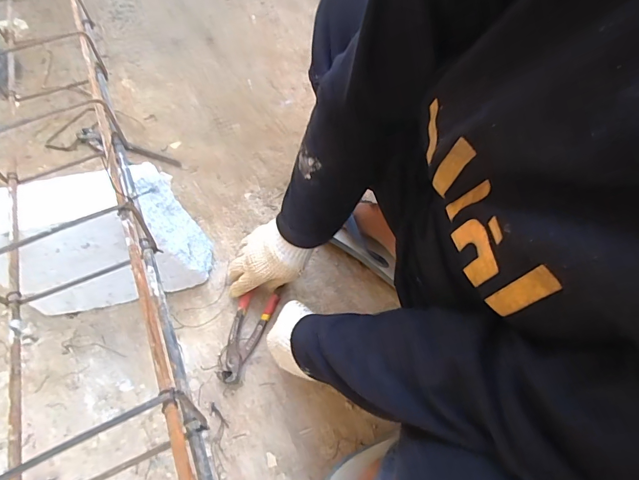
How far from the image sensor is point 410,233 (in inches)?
15.47

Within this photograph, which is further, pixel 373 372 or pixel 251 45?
pixel 251 45

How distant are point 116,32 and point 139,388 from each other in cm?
105.2

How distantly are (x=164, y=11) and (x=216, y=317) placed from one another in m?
1.069

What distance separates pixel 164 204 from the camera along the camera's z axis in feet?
1.682

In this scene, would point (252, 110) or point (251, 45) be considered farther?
point (251, 45)

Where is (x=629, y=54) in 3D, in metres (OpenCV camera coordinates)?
(0.107, -0.064, 0.130)

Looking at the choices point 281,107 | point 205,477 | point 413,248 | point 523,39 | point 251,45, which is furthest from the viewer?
point 251,45

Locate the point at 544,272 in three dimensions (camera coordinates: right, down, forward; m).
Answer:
(0.107, 0.016, 0.180)

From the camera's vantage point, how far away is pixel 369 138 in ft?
1.213

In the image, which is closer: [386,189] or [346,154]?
[346,154]

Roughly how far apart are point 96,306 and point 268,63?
2.418ft

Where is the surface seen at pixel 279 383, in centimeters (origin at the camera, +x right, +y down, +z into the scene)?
(-5.5, 19.6, 51.4)

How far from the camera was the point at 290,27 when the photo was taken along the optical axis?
1.067 m

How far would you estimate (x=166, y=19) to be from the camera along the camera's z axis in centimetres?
114.3

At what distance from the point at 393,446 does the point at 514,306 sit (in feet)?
0.962

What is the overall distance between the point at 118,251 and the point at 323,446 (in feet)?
1.172

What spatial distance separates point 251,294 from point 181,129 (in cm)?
45.6

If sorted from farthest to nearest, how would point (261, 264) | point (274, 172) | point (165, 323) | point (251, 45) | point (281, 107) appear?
point (251, 45), point (281, 107), point (274, 172), point (261, 264), point (165, 323)

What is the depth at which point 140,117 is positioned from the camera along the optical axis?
2.782ft

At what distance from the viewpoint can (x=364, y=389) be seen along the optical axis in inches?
11.91

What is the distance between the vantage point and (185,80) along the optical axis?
3.081 feet

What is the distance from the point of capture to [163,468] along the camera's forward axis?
463 mm
